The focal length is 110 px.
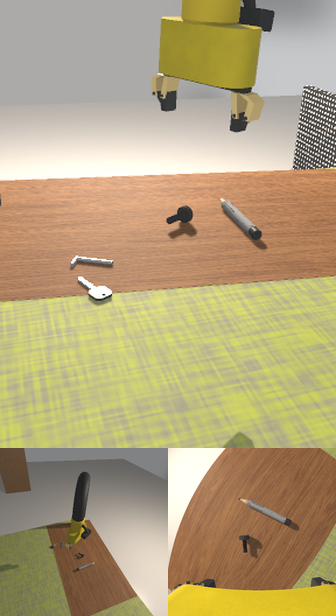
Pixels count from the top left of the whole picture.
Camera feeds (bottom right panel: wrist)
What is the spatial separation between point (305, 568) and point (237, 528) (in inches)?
7.89

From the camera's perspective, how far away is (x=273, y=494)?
0.255m

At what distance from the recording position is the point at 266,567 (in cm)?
26.7

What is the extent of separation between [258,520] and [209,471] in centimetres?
20.6

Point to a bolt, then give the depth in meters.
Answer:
(244, 539), 0.247 meters

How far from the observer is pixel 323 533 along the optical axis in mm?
239

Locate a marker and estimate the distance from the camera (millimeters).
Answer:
[266, 511], 244 millimeters

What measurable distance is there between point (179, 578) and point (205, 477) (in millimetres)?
337

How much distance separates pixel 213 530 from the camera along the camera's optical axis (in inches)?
11.18

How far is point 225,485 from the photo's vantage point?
0.273m

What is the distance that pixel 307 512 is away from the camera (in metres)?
0.243

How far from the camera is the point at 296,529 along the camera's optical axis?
0.820 feet

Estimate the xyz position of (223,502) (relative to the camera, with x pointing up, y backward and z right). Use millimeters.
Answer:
(75, -275, -72)

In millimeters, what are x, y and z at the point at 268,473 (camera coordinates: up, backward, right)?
(146, -253, 36)

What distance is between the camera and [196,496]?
0.947 feet
